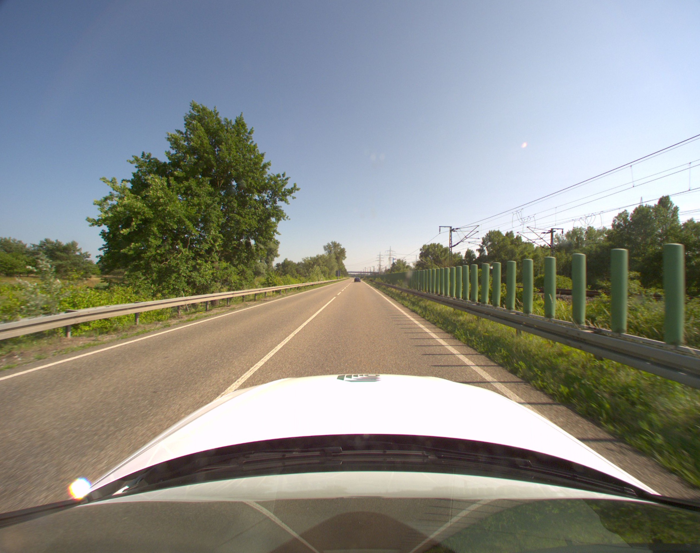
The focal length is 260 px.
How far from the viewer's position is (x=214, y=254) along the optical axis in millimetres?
17632

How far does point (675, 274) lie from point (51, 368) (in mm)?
9194

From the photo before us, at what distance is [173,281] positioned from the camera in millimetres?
13112

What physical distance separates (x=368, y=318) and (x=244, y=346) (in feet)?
15.5

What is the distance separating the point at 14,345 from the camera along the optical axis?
17.4 feet

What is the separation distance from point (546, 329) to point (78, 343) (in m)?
10.1

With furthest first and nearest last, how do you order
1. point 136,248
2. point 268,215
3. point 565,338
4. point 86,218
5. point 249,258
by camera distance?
point 249,258
point 268,215
point 86,218
point 136,248
point 565,338

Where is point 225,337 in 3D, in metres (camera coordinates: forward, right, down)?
(6.71, -3.32, 1.57)

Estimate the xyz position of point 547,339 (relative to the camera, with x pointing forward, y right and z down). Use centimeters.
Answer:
(508, 373, 123)

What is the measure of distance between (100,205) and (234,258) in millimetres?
7628

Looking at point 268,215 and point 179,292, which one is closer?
point 179,292

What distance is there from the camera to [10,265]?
6862cm

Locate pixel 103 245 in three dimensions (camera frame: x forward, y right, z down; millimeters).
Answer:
(16249, -15611, -1793)

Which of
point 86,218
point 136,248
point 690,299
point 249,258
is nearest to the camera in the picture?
point 690,299

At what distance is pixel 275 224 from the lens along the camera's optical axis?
2229cm

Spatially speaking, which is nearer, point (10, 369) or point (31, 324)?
point (10, 369)

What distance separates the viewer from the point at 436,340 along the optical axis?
239 inches

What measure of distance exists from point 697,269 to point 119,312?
157ft

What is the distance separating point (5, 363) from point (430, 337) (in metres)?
8.37

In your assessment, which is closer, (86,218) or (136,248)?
(136,248)

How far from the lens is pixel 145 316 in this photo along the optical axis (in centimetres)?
915

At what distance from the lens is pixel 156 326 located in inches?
327

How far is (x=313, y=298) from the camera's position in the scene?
747 inches
